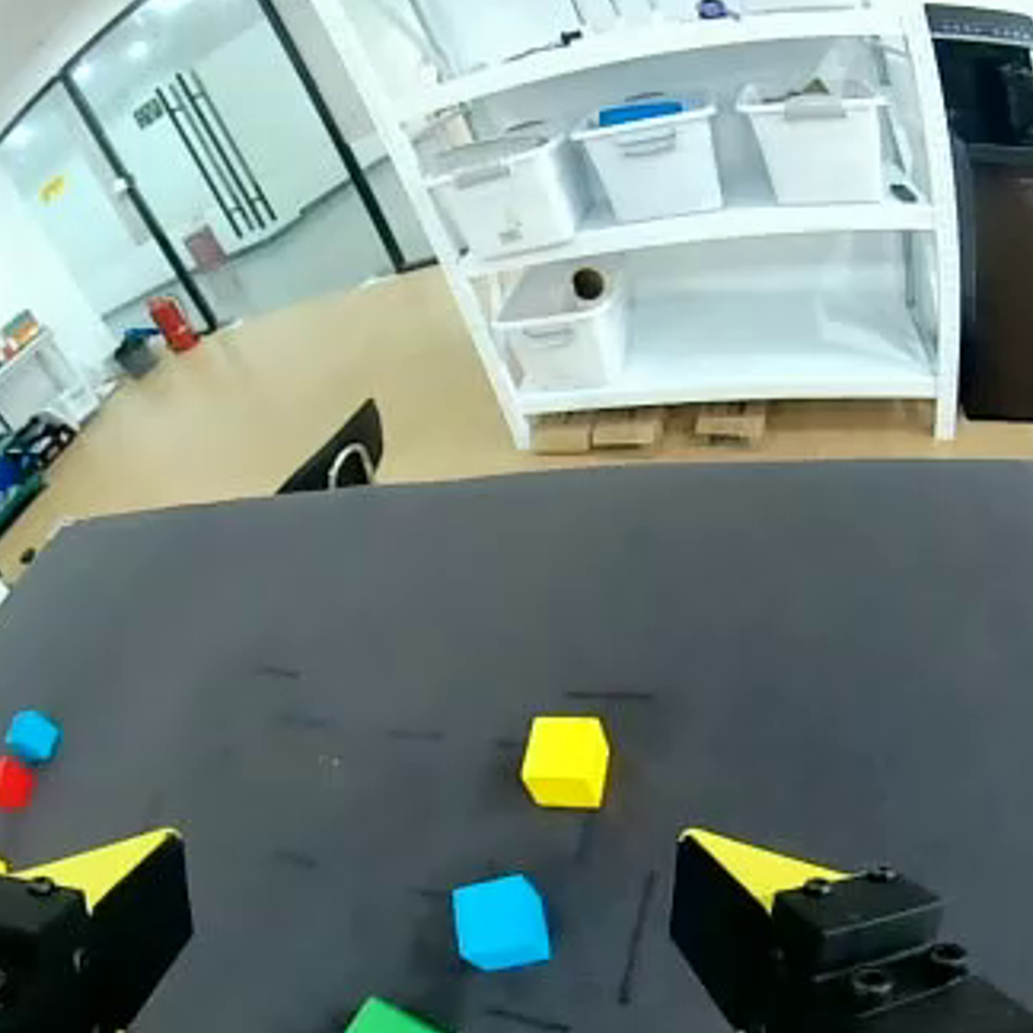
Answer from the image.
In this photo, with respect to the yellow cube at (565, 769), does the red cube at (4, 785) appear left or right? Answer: left
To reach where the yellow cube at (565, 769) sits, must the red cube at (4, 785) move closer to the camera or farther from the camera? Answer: closer
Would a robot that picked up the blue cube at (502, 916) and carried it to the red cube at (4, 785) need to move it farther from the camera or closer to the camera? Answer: farther
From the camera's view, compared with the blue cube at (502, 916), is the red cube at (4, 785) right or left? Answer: left
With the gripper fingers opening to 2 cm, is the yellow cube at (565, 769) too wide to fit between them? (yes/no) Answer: yes
